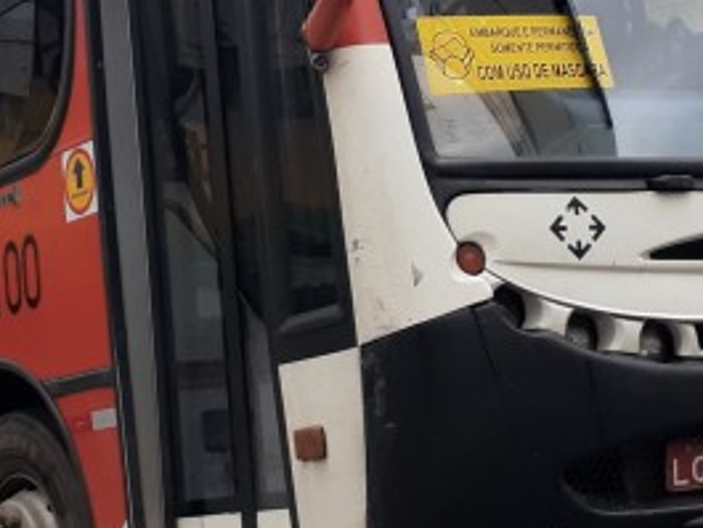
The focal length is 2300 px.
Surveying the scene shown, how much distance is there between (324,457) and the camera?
20.3 ft

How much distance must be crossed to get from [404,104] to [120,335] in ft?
4.95

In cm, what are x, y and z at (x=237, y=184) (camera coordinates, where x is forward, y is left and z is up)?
(679, 34, 23)

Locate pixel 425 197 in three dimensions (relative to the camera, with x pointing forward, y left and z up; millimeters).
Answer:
(6014, -194, 173)

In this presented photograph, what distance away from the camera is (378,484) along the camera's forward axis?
5998 millimetres

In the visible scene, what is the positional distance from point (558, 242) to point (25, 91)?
2.40 metres

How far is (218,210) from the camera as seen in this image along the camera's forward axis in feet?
22.7

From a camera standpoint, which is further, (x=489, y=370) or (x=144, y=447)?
(x=144, y=447)

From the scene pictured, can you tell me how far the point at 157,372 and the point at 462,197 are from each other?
1.54 m

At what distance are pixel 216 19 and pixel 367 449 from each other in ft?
5.14

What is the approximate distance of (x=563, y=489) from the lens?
6.00 meters

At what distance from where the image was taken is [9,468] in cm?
786

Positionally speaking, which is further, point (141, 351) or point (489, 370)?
point (141, 351)

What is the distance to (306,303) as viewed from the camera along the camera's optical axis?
633 centimetres

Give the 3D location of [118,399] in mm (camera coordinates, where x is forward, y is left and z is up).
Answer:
(7133, 723, -419)

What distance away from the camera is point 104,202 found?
23.7ft

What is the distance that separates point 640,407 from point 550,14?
1131mm

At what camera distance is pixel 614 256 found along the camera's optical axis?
6102mm

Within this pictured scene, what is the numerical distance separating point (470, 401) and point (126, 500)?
5.21 feet

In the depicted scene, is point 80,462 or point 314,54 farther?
point 80,462

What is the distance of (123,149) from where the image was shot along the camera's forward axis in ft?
23.9
